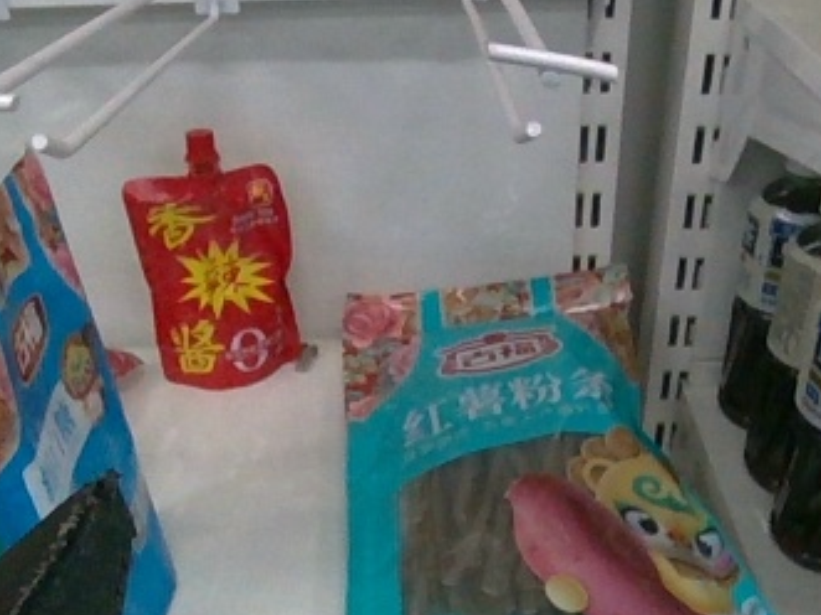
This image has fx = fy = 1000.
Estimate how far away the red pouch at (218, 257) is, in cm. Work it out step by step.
Physical size ≈ 9.4 cm
Edges: (146, 274), (291, 241)
Size in the image = √((291 − 146)² + (274 − 241)²) = 149 px
Depth = focal length × physical size / size in the image = 1000 × 9.4 / 149 = 63.1 cm
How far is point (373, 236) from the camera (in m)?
0.69
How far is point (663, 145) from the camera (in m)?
0.69
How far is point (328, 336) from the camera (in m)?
0.72
